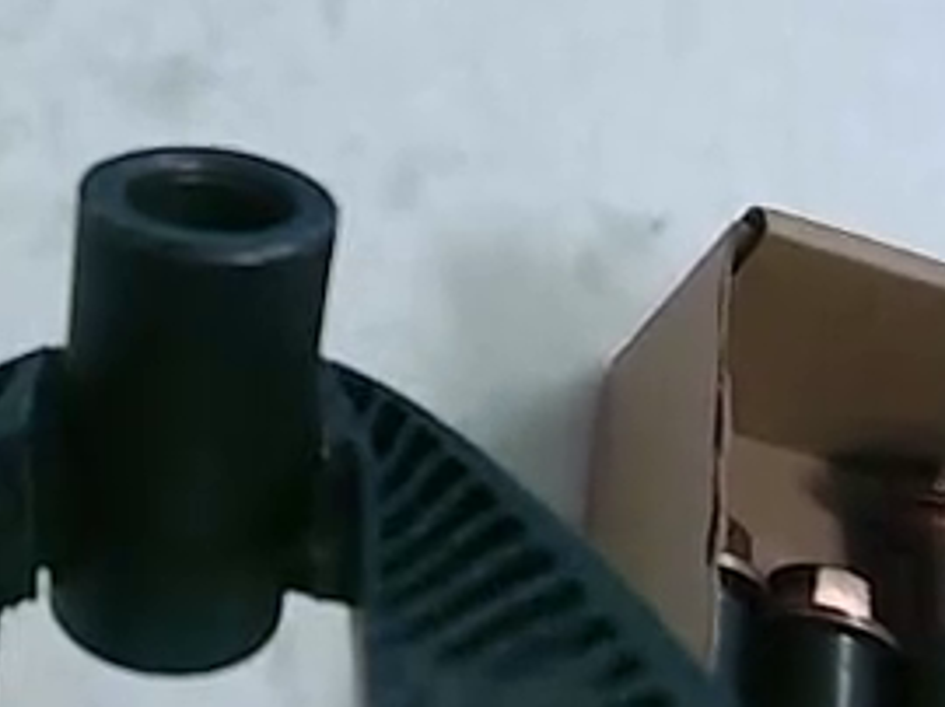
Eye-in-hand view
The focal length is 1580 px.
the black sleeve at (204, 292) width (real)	2.4 cm.
